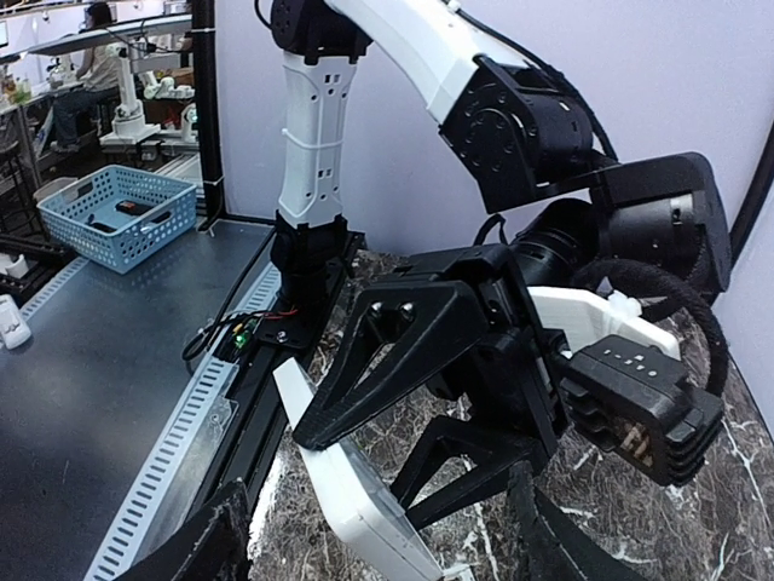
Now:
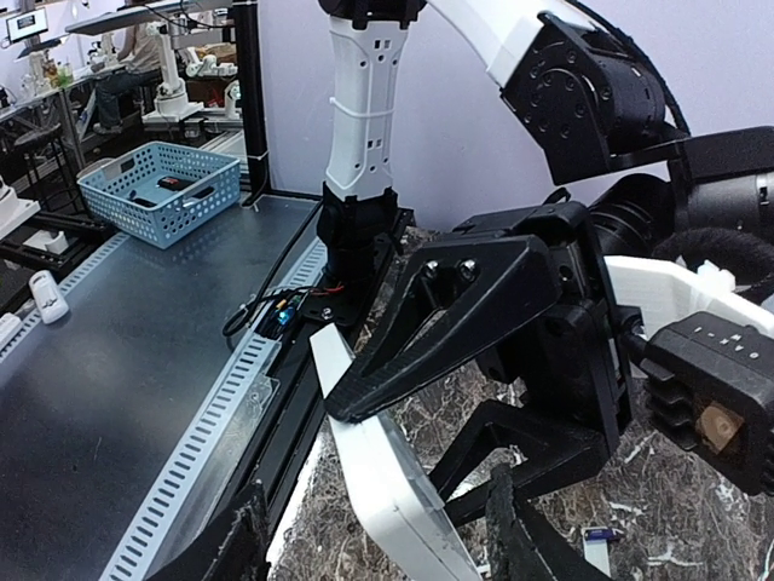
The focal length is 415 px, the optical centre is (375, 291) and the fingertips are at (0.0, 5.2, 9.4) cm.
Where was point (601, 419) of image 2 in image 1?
[537, 428]
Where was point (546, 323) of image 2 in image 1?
[479, 351]
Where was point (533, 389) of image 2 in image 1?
[477, 404]
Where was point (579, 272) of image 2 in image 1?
[506, 304]
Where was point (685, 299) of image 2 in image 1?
[599, 323]
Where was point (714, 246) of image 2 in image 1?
[622, 276]
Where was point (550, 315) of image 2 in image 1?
[482, 344]
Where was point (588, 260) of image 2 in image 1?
[513, 293]
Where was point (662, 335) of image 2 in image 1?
[576, 359]
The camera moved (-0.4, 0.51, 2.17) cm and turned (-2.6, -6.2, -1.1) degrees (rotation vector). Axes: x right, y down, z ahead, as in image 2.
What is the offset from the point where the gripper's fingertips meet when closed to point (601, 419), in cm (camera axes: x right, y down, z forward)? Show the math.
Match in image 1: (537, 428)
Lens distortion: too large to triangulate
Depth by eye ~ 13.4 cm
Right of the camera ~ 8.4 cm
Down from the camera ~ 4.8 cm
Offset = (right, down, depth) - fingertips = (8.4, 4.8, 13.4) - (0.0, 5.2, 9.4) = (8.4, -0.4, 4.0) cm
If I closed now, would that point be between the fingertips? no
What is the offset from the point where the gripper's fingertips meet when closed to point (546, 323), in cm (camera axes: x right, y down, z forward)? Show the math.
Match in image 1: (479, 351)
Lens distortion: too large to triangulate
Depth by eye ~ 13.5 cm
Right of the camera ~ 5.9 cm
Down from the camera ~ 1.1 cm
Offset = (right, down, depth) - fingertips = (5.9, 1.1, 13.5) - (0.0, 5.2, 9.4) = (5.9, -4.1, 4.1) cm
If I closed now, would that point be between the fingertips? no
